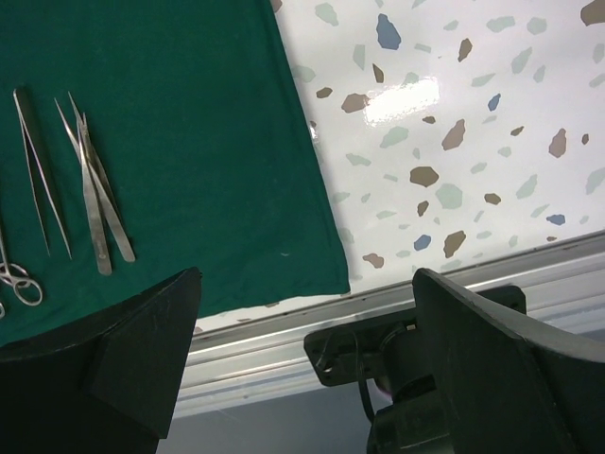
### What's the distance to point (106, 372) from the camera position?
8.1cm

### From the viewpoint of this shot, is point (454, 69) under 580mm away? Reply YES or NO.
YES

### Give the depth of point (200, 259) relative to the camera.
30.4cm

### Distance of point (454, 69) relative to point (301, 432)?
40.2cm

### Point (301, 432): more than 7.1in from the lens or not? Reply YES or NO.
YES

